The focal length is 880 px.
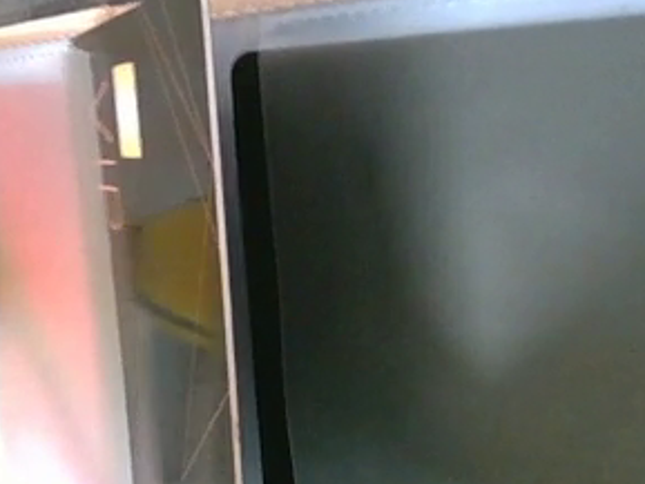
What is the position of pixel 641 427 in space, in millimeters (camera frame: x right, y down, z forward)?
(31, 18, 85)

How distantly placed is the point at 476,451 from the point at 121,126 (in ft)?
0.20

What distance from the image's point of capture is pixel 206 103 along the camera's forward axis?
0.10 m

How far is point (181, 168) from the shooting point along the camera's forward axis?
105 millimetres

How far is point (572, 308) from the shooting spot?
0.09 meters

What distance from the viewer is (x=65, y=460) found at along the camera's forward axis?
145mm

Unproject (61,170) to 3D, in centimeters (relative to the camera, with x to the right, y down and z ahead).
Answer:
(-4.0, -1.1, 13.1)

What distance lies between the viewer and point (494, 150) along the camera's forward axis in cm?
9.0

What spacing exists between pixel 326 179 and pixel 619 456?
43 millimetres

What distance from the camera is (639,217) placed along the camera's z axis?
0.08 m

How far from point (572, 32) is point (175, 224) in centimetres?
5.1

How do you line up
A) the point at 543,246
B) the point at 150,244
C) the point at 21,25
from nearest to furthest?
the point at 543,246
the point at 150,244
the point at 21,25

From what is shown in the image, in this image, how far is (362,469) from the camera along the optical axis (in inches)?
4.17

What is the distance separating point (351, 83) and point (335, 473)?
0.157ft

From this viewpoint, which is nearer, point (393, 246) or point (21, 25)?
point (393, 246)

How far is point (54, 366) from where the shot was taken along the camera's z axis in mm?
142

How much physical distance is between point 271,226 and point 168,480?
4.0 cm

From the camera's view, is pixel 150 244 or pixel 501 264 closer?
pixel 501 264

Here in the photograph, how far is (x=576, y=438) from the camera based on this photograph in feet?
0.29

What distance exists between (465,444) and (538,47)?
0.04 metres

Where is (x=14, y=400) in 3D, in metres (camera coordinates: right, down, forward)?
(-0.057, 0.029, 0.156)

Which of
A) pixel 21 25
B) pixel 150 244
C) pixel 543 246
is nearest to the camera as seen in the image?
pixel 543 246
